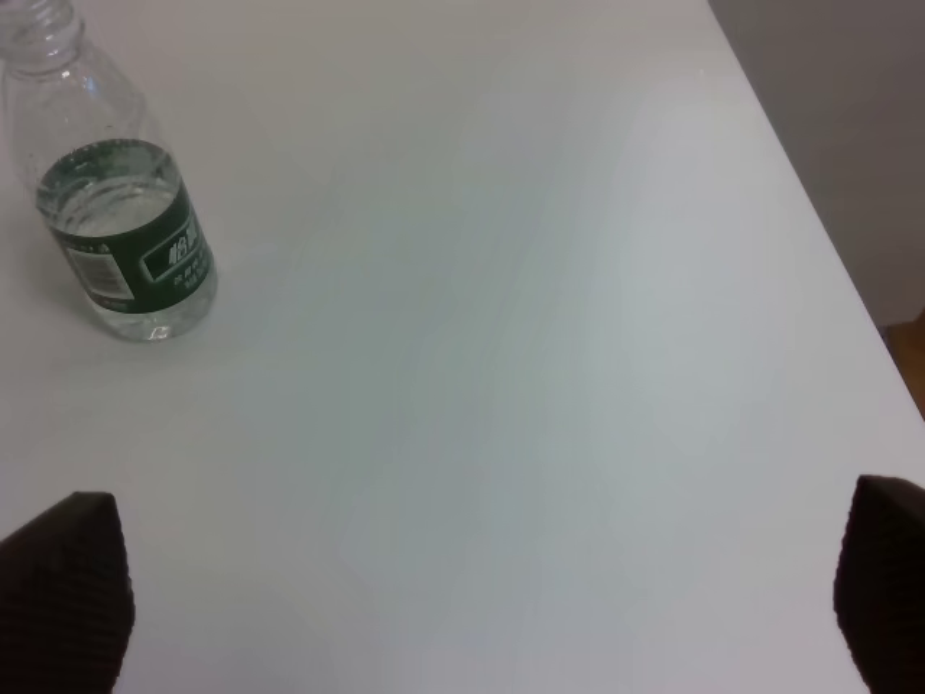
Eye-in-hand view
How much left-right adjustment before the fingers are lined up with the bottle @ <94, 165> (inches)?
From here, 5.9 inches to the left.
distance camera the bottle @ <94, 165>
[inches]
Around 13.8 inches.
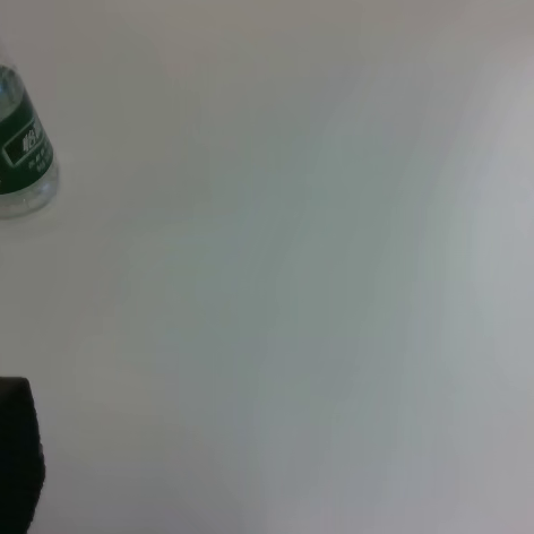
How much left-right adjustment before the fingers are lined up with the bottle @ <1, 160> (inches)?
From here, 7.0 inches to the left.
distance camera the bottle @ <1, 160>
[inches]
Around 15.3 inches.
